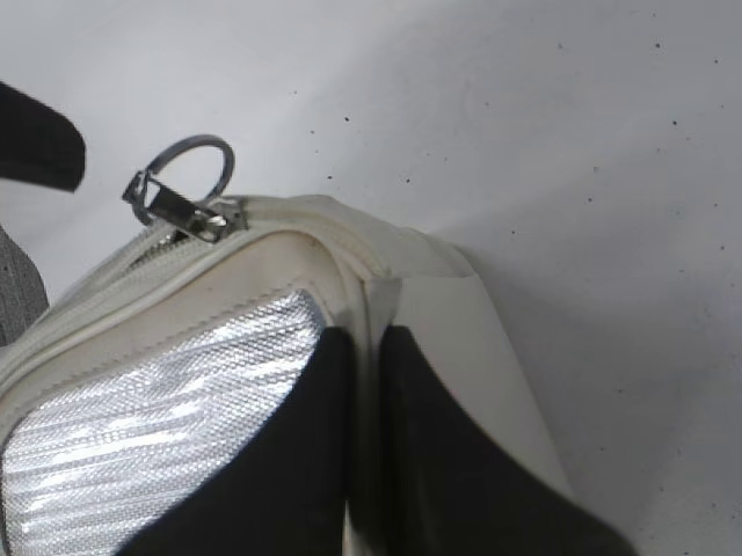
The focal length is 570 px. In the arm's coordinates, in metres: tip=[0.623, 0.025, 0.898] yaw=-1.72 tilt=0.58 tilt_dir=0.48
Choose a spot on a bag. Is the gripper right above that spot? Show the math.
Bag: at (364, 428)
Where the gripper would land: (471, 324)
Gap right in the image ~ 0.006 m, ignoring height (the point only appears left of the landing spot because of the viewpoint)
Gap up in the image ~ -0.006 m
Image right, in the arm's axes = (cos(yaw), sin(yaw)) = (cos(-1.72), sin(-1.72)) = (-0.149, -0.989)
Image up, in the arm's axes = (-sin(yaw), cos(yaw)) = (0.989, -0.149)
Move = gap right * image right + gap up * image up = 0.006 * (-0.149, -0.989) + (-0.006) * (0.989, -0.149) = (-0.007, -0.005) m
Goal = tip + move = (0.623, 0.025) + (-0.007, -0.005) = (0.616, 0.020) m
Distance to move = sqrt((-0.007)**2 + (-0.005)**2) = 0.009 m
Lined up (within 0.02 m)? 0.009 < 0.02, so yes
